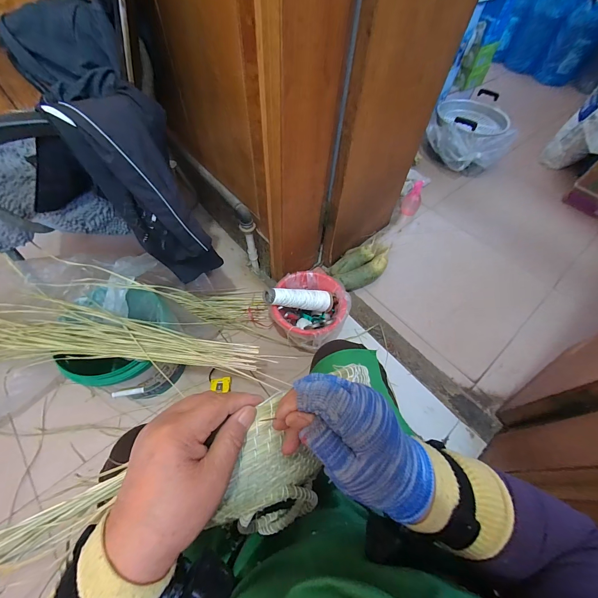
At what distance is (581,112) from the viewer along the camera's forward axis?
59.38 inches

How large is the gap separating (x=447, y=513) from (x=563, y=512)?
0.14m

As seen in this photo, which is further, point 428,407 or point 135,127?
point 428,407

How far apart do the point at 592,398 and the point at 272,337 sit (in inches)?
32.13

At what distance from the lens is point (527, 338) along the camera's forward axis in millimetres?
998

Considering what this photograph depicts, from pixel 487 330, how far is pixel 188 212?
1051 mm

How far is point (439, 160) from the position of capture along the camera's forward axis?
1605 millimetres

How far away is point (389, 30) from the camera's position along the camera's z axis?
22.89 inches

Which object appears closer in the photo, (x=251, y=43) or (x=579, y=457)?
(x=251, y=43)

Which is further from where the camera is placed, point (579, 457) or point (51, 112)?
point (579, 457)

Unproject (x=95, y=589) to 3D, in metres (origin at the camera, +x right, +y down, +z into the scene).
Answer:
(-0.117, 0.167, 0.165)

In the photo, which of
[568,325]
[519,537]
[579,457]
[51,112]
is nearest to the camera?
[519,537]

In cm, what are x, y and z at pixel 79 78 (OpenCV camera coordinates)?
(-60.8, -61.1, 79.6)

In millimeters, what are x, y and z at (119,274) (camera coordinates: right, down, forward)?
(-468, -63, 747)

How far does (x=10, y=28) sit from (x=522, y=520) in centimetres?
143.4

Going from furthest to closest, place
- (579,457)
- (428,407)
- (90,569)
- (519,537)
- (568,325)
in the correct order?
1. (568,325)
2. (428,407)
3. (579,457)
4. (519,537)
5. (90,569)

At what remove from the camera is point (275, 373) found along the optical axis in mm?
937

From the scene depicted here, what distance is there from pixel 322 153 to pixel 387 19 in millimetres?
269

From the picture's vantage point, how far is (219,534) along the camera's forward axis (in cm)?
39.0

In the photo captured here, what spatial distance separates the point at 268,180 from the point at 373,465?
70.7cm

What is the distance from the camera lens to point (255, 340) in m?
0.98

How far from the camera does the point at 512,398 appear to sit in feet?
2.96

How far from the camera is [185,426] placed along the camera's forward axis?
0.646 ft
